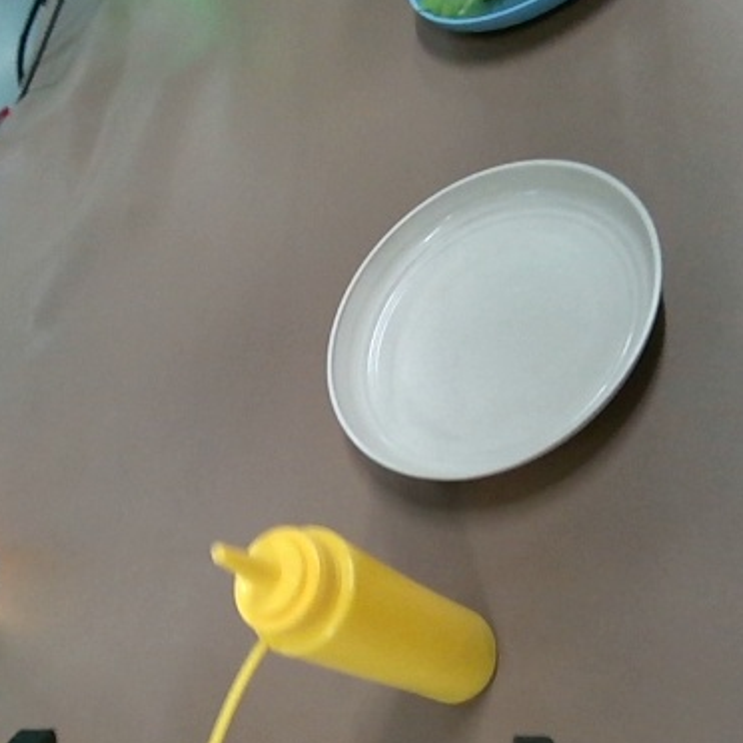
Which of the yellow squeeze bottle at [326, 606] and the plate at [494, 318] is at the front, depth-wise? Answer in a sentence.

Between the yellow squeeze bottle at [326, 606] and the plate at [494, 318], the one more in the foreground is the yellow squeeze bottle.

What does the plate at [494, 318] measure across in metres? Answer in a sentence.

The real-world width of the plate at [494, 318] is close to 0.196 m.

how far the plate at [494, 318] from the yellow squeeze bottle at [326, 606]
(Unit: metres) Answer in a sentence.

The plate at [494, 318] and the yellow squeeze bottle at [326, 606] are 0.244 m apart.

